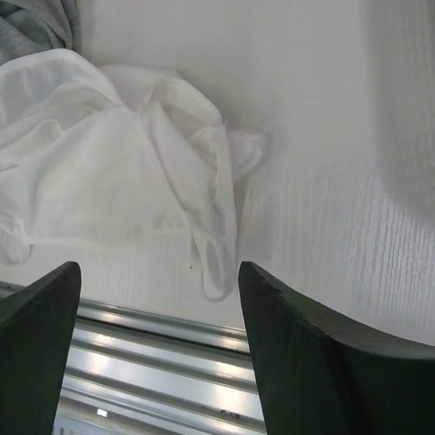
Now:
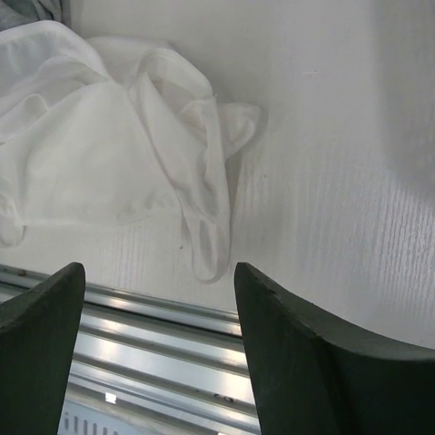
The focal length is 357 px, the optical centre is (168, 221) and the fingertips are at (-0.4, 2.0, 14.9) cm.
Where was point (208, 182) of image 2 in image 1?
[216, 205]
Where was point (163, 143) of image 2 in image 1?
[174, 168]
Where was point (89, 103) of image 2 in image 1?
[101, 128]
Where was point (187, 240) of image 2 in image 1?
[196, 260]
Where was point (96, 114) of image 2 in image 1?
[109, 139]
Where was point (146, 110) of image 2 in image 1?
[158, 136]
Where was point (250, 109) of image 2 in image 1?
[256, 136]
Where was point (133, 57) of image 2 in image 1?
[145, 85]
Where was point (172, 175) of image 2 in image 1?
[182, 198]
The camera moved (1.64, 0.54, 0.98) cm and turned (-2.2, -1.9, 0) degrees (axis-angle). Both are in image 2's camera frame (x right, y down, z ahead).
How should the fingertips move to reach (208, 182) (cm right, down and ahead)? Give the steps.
Match in image 1: (216, 205)
Lens distortion: small
Without the rotation = (216, 205) rotated by (2.2, 1.9, 0) degrees = (228, 191)
Shift in x = 228 − 208 = 20 px
Pixels from centre = 228 − 168 = 60 px
Depth = (focal length × move right − pixels from centre × move ahead) / shift = (357 × 1.64 − 60 × 0.98) / 20 = (585.48 − 58.8) / 20 = 526.68 / 20 = 26.3 cm
Right of the camera = (x − centre x) × depth / focal length = (208 − 168) × 26.3 / 357 = 2.9 cm
Down from the camera = (y − centre y) × depth / focal length = (182 − 221) × 26.3 / 357 = -2.9 cm
From the fingertips = (right, down, depth) − fingertips = (2.9, -2.9, 26.3) − (-0.4, 2.0, 14.9) = (3.3, -4.9, 11.4) cm
Between the fingers? no
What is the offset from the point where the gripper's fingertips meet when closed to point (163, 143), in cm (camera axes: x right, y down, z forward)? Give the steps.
Match in image 1: (174, 168)
Lens distortion: small
Without the rotation = (174, 168) rotated by (2.2, 1.9, 0) degrees = (186, 154)
Shift in x = 186 − 163 = 23 px
Pixels from centre = 186 − 168 = 18 px
Depth = (focal length × move right − pixels from centre × move ahead) / shift = (357 × 1.64 − 18 × 0.98) / 23 = (585.48 − 17.64) / 23 = 567.84 / 23 = 24.7 cm
Right of the camera = (x − centre x) × depth / focal length = (163 − 168) × 24.7 / 357 = -0.3 cm
Down from the camera = (y − centre y) × depth / focal length = (143 − 221) × 24.7 / 357 = -5.4 cm
From the fingertips = (right, down, depth) − fingertips = (-0.3, -5.4, 24.7) − (-0.4, 2.0, 14.9) = (0.1, -7.4, 9.8) cm
Between the fingers? no
